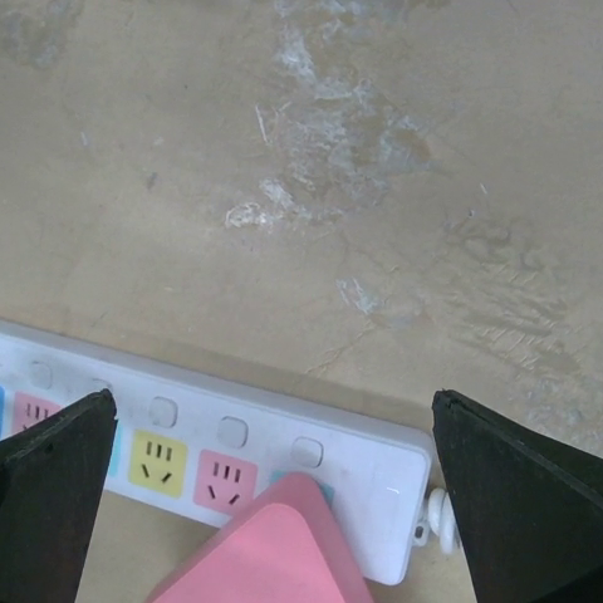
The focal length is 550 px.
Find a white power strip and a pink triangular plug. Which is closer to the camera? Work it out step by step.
White power strip: pixel (214, 436), depth ≈ 29.7 cm
Pink triangular plug: pixel (277, 558), depth ≈ 26.2 cm
Compare the depths: 26.2 < 29.7
Closer to the camera: pink triangular plug
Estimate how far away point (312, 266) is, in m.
0.302
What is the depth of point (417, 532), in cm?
29.5
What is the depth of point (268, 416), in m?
0.287
